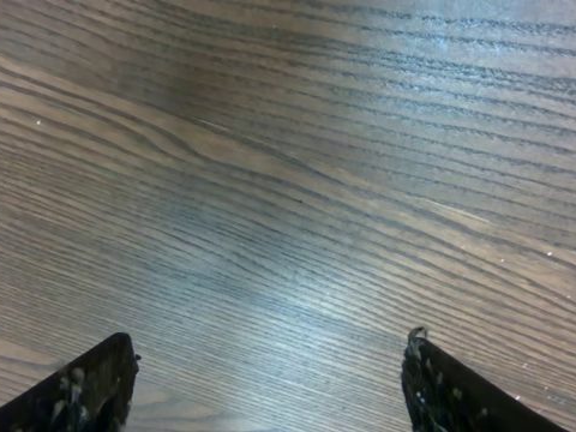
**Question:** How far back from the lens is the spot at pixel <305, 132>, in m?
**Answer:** about 0.161 meters

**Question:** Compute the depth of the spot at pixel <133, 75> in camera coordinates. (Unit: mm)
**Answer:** about 155 millimeters

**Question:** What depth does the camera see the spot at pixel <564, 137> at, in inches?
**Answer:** about 6.1 inches

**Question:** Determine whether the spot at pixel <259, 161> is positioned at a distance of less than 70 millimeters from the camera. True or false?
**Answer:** false

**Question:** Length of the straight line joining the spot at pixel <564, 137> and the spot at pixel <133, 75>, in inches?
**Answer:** about 6.8 inches

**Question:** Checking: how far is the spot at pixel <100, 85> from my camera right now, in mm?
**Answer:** about 158 millimeters

